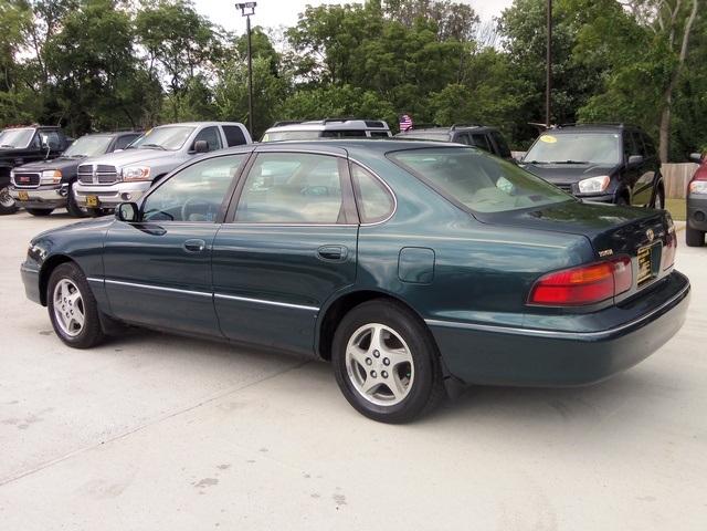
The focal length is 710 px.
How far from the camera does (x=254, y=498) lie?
3.27 metres

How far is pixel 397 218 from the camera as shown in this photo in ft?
13.0

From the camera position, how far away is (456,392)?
13.0 feet

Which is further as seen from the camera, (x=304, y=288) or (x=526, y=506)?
(x=304, y=288)

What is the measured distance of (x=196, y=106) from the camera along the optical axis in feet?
110

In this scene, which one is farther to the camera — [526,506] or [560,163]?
[560,163]

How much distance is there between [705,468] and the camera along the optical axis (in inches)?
136

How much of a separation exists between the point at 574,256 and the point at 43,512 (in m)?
2.74

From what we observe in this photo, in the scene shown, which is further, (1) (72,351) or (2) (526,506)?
(1) (72,351)

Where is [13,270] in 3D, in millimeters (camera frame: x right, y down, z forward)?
(-4534, 66, 9453)

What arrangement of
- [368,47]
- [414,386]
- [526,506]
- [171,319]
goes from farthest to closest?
1. [368,47]
2. [171,319]
3. [414,386]
4. [526,506]

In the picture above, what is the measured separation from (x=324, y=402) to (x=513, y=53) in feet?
131

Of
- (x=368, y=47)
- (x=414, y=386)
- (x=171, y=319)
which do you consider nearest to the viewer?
(x=414, y=386)

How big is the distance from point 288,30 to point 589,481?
41173 millimetres

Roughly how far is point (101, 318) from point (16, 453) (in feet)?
5.84

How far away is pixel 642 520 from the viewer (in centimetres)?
300

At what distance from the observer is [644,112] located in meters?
27.1

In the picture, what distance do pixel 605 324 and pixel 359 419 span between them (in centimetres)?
151

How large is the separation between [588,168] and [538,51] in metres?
33.0

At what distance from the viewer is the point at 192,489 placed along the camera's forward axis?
337 centimetres

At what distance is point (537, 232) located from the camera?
3582mm

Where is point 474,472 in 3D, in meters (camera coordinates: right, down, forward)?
(0.59, 1.01, 3.46)

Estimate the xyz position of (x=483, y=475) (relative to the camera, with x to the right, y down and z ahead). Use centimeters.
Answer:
(63, 102, 344)
